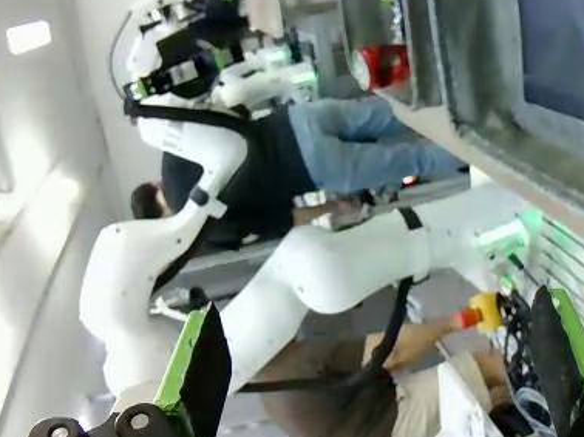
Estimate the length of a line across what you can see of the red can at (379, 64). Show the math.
Actual span: about 4.8 cm
Endpoints: (377, 46), (383, 86)
Span in the image = sqrt((383 - 377)^2 + (86 - 46)^2) = 40 px
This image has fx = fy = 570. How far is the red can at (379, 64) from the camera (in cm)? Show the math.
Depth = focal length * actual span / span in the image = 570 * 4.8 / 40 = 68.4 cm
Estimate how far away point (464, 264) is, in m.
0.91
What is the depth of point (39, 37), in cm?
405.7
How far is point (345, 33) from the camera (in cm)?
87.8
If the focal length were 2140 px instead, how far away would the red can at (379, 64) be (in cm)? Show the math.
Depth = focal length * actual span / span in the image = 2140 * 4.8 / 40 = 256.8 cm
